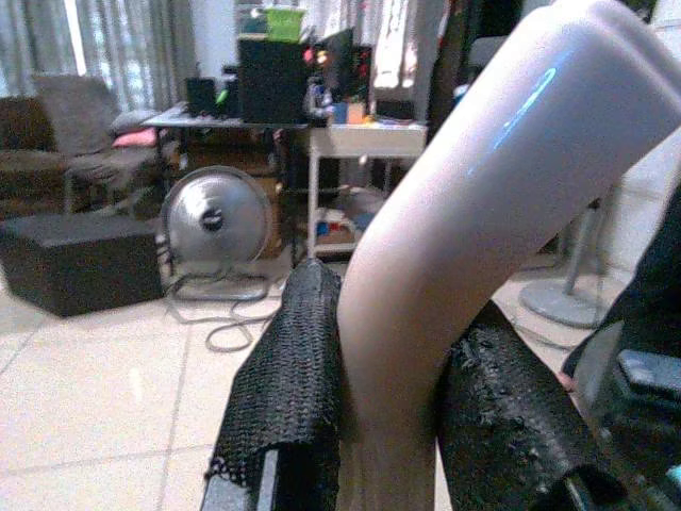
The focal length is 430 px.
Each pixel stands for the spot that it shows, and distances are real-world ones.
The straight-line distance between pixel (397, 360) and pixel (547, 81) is 4.6 centimetres.
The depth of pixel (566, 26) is 6.0 centimetres.
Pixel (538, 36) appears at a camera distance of 6.2 centimetres.
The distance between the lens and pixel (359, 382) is 6.9 centimetres.
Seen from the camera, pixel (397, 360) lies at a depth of 6.7 centimetres.
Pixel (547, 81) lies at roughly 6.0 centimetres from the camera.
